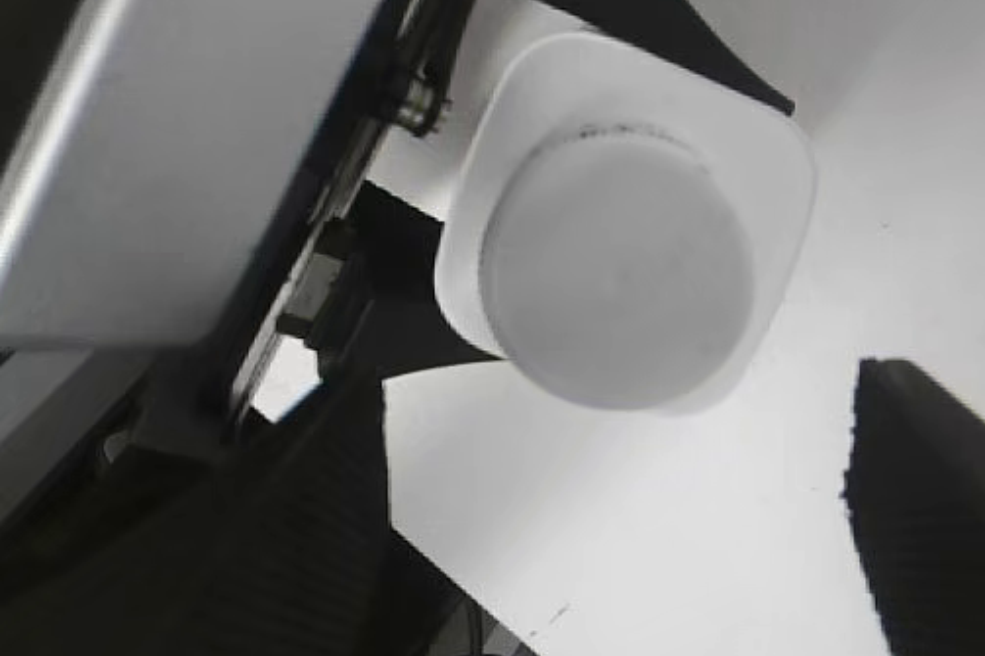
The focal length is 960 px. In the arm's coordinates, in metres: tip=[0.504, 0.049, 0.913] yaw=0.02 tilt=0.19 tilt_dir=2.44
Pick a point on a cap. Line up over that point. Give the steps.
Cap: at (615, 269)
Going straight down, the gripper lands at: (640, 358)
Error right in the image ≈ -0.004 m
Error up in the image ≈ 0.013 m
Image right, in the arm's axes = (cos(yaw), sin(yaw)) = (cos(0.02), sin(0.02)) = (1.000, 0.020)
Image up, in the arm's axes = (-sin(yaw), cos(yaw)) = (-0.020, 1.000)
Move = error right * image right + error up * image up = -0.004 * (1.000, 0.020) + 0.013 * (-0.020, 1.000) = (-0.004, 0.013) m
Target = tip + move = (0.504, 0.049) + (-0.004, 0.013) = (0.500, 0.062) m
Distance to move = sqrt((-0.004)^2 + 0.013^2) = 0.014 m
Lined up before the move (within 0.02 m)? 0.014 < 0.02, so yes
